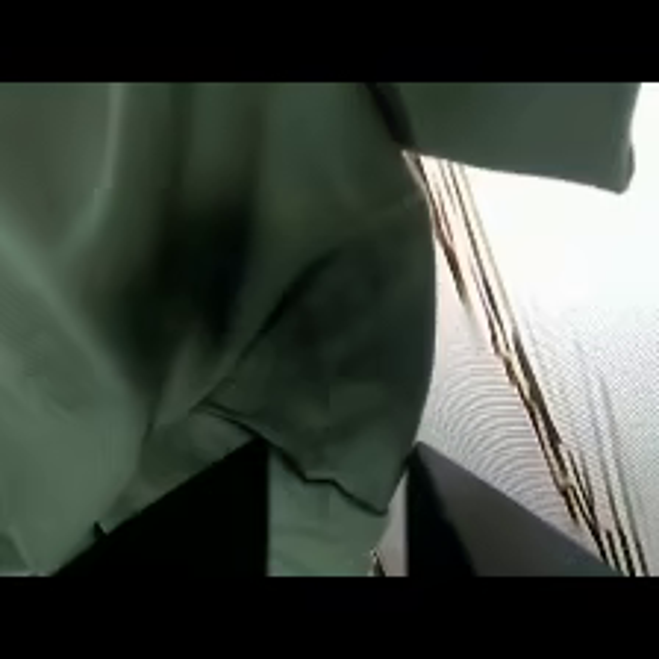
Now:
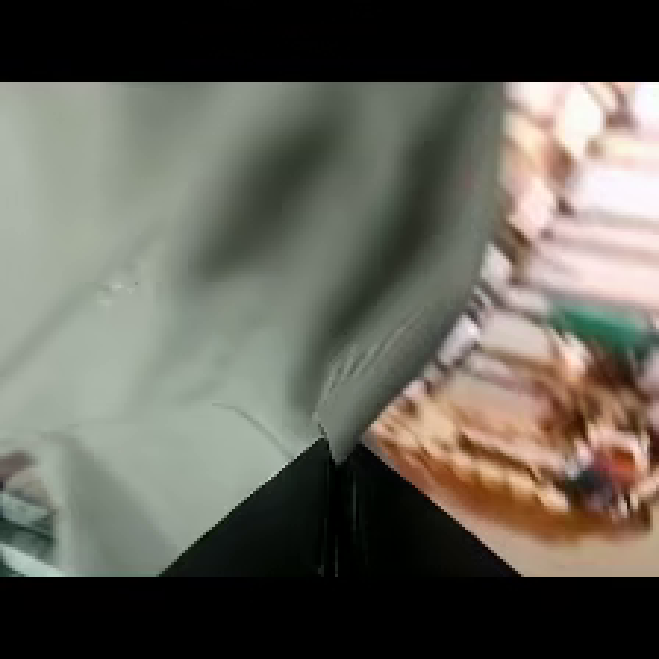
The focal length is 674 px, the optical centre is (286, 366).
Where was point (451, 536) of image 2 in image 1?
on the gripper
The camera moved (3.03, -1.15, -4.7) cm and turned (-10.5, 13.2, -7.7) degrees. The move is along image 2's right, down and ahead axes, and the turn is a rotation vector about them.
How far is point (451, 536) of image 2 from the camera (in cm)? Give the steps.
Match in image 1: it moves with the camera, so can't triangulate
Depth by eye ≈ 11.6 cm
